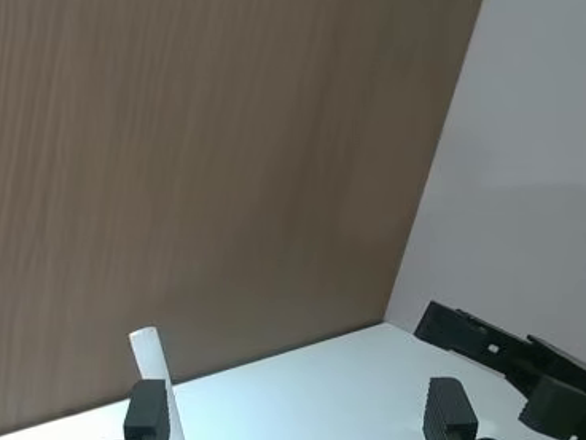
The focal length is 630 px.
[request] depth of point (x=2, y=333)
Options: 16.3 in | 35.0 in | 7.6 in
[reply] 16.3 in
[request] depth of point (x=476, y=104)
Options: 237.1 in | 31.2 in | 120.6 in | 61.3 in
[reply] 31.2 in
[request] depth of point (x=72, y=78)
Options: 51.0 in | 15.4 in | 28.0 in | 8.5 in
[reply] 15.4 in
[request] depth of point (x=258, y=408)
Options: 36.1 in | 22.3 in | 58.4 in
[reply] 22.3 in
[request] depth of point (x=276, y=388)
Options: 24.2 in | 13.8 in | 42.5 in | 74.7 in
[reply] 24.2 in
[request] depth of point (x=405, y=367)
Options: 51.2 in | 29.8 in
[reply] 29.8 in
